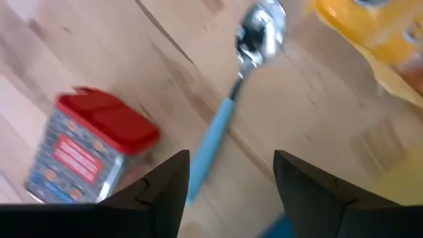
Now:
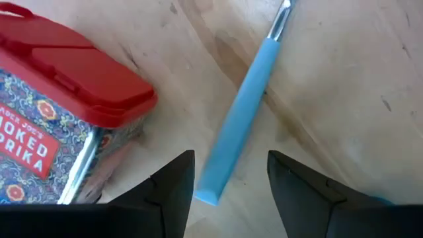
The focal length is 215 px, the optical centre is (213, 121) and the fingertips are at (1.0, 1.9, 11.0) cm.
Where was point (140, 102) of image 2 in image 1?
[150, 139]
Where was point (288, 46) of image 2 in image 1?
[241, 102]
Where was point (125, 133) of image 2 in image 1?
[140, 158]
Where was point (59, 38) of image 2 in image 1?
[105, 102]
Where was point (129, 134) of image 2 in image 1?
[142, 159]
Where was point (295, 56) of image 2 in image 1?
[246, 108]
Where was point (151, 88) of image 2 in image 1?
[156, 129]
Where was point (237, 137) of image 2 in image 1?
[208, 158]
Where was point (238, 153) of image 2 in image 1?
[210, 167]
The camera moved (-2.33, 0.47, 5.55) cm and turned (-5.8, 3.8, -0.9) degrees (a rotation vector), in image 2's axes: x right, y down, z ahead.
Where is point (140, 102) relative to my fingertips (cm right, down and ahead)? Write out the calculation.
In image 1: (150, 139)
Lens distortion: small
With the camera's turn undone = (150, 139) rotated by (5.8, -3.8, 0.9) degrees = (134, 116)
Disparity in y = 116 - 102 = 14 px
Pixels from centre = 116 - 121 = -5 px
Depth = (focal length × move down - pixels from centre × move ahead) / disparity = (215 × 0.47 - (-5) × 5.55) / 14 = (101.05 - (-27.75)) / 14 = 128.8 / 14 = 9.2 cm
Right of the camera = (x - centre x) × depth / focal length = (140 - 213) × 9.2 / 215 = -3.1 cm
Down from the camera = (y - centre y) × depth / focal length = (102 - 121) × 9.2 / 215 = -0.8 cm
Offset = (right, down, depth) - fingertips = (-3.1, -0.8, 9.2) - (1.0, 1.9, 11.0) = (-4.1, -2.7, -1.8) cm
Would the fingertips close on that exact spot? no
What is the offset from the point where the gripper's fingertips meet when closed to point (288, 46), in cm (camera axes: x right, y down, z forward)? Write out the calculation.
In image 1: (241, 102)
Lens distortion: small
With the camera's turn undone = (241, 102) rotated by (5.8, -3.8, 0.9) degrees = (227, 80)
Disparity in x = 227 - 288 = -61 px
Pixels from centre = 227 - 213 = 14 px
Depth = (focal length × move right - pixels from centre × move ahead) / disparity = (215 × (-2.33) - 14 × 5.55) / (-61) = (-500.95 - 77.7) / (-61) = -578.65 / (-61) = 9.5 cm
Right of the camera = (x - centre x) × depth / focal length = (288 - 213) × 9.5 / 215 = 3.3 cm
Down from the camera = (y - centre y) × depth / focal length = (46 - 121) × 9.5 / 215 = -3.3 cm
Offset = (right, down, depth) - fingertips = (3.3, -3.3, 9.5) - (1.0, 1.9, 11.0) = (2.3, -5.2, -1.5) cm
Would the fingertips close on that exact spot? no
